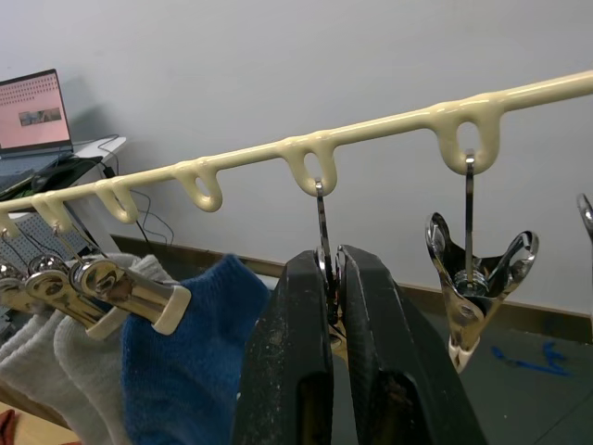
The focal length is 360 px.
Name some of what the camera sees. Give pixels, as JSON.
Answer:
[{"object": "metal clip", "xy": [326, 269]}]

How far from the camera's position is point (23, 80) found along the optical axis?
1054 mm

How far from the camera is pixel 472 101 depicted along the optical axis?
0.10m

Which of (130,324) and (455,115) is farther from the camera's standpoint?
(130,324)

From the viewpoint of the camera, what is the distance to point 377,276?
0.263 ft

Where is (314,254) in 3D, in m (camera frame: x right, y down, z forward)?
(0.005, 0.010, 0.099)

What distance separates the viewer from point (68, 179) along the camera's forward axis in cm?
90.9

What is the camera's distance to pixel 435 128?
0.10 metres

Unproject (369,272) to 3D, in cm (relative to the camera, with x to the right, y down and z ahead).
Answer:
(1.6, 1.2, 8.2)

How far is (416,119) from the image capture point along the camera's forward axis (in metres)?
0.10

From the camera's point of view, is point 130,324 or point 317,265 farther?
point 130,324

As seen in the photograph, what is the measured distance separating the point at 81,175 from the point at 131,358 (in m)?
0.91

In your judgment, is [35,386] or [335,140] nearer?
[335,140]

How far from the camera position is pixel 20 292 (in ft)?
0.51

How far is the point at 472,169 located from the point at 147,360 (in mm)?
154

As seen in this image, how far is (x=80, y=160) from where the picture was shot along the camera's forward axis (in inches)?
38.24
